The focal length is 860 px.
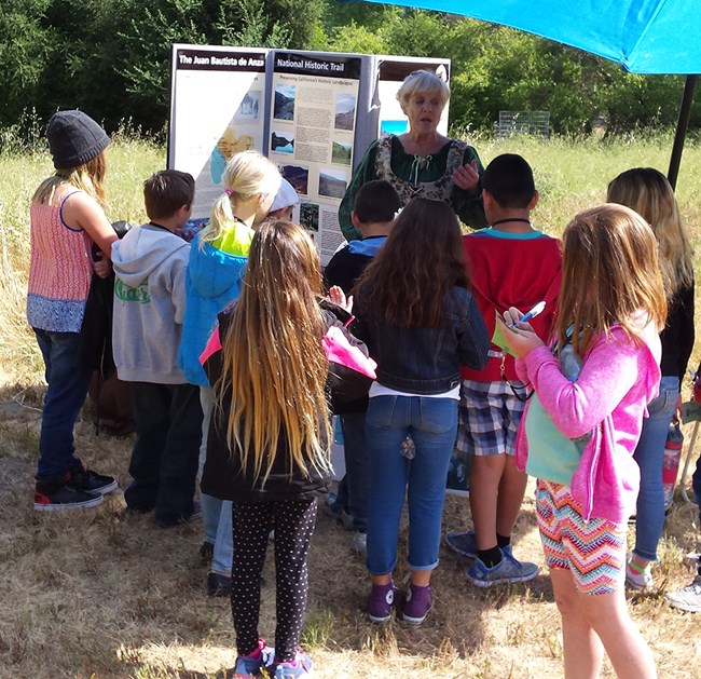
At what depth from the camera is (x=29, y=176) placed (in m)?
10.5

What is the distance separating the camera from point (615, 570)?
99.0 inches

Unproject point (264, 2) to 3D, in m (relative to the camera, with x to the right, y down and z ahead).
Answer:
(-2.39, -9.39, 23.89)

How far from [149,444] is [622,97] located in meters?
28.3

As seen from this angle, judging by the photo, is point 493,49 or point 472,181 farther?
point 493,49

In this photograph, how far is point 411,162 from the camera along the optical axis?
437cm

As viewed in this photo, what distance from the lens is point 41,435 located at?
171 inches

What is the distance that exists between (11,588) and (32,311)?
1.32m

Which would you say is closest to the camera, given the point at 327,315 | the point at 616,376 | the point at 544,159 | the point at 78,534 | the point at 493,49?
the point at 616,376

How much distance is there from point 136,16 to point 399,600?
2442 cm

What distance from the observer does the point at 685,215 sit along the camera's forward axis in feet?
36.8

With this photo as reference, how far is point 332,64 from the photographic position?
185 inches

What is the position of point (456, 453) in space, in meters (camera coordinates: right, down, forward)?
(0.57, 0.61, 4.57)

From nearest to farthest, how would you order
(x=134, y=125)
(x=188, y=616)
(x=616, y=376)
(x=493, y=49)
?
1. (x=616, y=376)
2. (x=188, y=616)
3. (x=134, y=125)
4. (x=493, y=49)

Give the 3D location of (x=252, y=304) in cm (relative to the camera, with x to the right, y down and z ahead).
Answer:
(-31, -11, 273)

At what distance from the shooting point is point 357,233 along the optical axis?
434 cm

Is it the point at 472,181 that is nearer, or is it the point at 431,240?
the point at 431,240

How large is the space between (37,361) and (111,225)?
2.55 meters

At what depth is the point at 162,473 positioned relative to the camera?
419 centimetres

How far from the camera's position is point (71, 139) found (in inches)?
157

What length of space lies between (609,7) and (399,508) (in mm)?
1981

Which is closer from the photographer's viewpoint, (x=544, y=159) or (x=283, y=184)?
(x=283, y=184)

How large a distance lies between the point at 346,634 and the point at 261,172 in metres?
1.90
